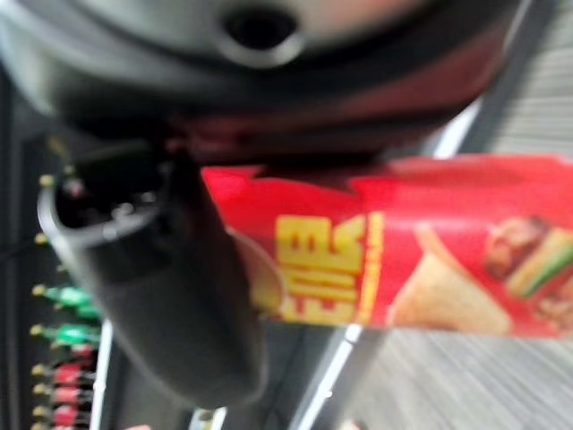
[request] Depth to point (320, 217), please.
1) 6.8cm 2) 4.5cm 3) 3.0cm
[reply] 1
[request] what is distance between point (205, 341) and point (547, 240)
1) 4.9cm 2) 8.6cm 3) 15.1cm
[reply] 2
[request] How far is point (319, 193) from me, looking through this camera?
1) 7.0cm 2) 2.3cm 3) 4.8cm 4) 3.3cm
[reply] 1
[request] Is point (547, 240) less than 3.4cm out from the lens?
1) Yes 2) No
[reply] 2
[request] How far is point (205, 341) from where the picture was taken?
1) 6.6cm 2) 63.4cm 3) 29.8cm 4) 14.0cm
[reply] 1
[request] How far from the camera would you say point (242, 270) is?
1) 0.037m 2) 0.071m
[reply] 2
